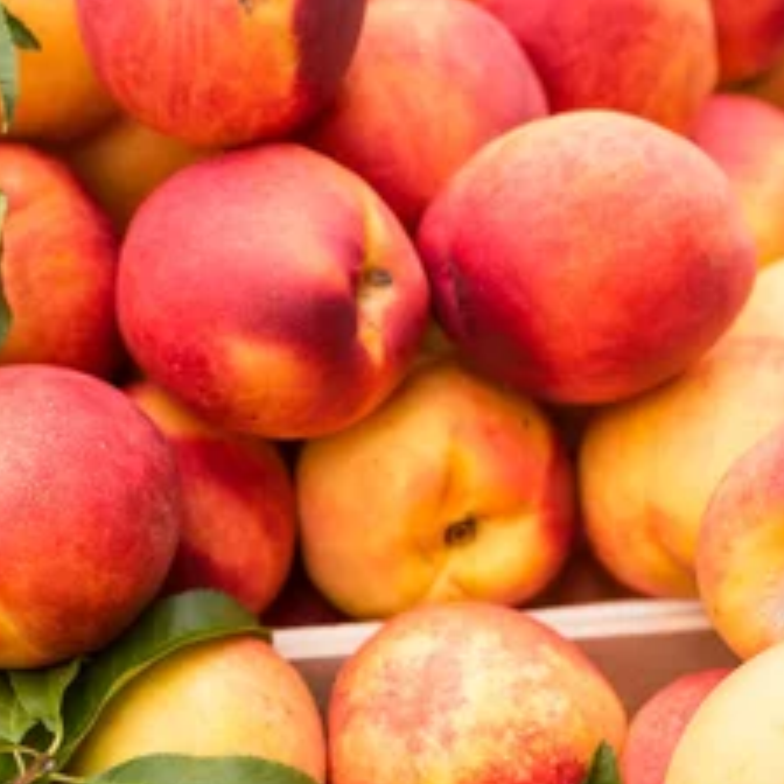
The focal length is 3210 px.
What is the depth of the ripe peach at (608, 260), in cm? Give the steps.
Endpoints: (421, 258), (755, 258)
Real span ≈ 7.4 cm
Span in pixels = 755 − 421 = 334 px
Distance = focal length × real span ÷ span in pixels = 3210 × 7.4 ÷ 334 = 71.1 cm
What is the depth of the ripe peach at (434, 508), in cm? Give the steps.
Endpoints: (295, 490), (573, 490)
Real span ≈ 6.4 cm
Span in pixels = 573 − 295 = 278 px
Distance = focal length × real span ÷ span in pixels = 3210 × 6.4 ÷ 278 = 73.9 cm
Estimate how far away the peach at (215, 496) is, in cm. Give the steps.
Endpoints: (131, 385), (263, 615)
Real span ≈ 6.1 cm
Span in pixels = √((263 − 131)² + (615 − 385)²) = 265 px
Distance = focal length × real span ÷ span in pixels = 3210 × 6.1 ÷ 265 = 73.9 cm
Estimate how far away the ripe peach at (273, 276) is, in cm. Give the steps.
Endpoints: (116, 294), (430, 294)
Real span ≈ 6.9 cm
Span in pixels = 430 − 116 = 314 px
Distance = focal length × real span ÷ span in pixels = 3210 × 6.9 ÷ 314 = 70.5 cm
